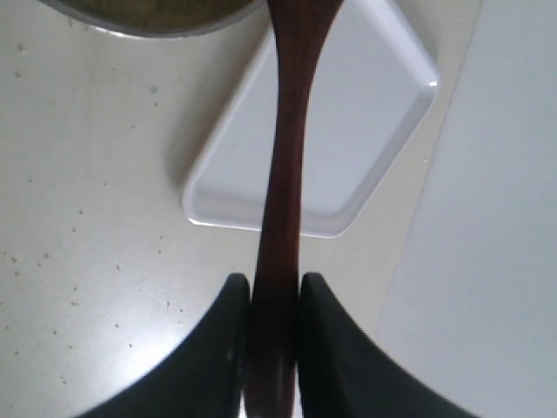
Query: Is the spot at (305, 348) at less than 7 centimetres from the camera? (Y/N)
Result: N
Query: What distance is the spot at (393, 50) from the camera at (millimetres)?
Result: 357 millimetres
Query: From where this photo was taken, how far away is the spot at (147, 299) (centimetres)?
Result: 31.1 centimetres
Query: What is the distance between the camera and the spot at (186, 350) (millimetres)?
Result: 79 millimetres
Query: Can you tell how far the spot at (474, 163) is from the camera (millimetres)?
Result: 518 millimetres
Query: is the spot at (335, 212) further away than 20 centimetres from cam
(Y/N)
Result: Y
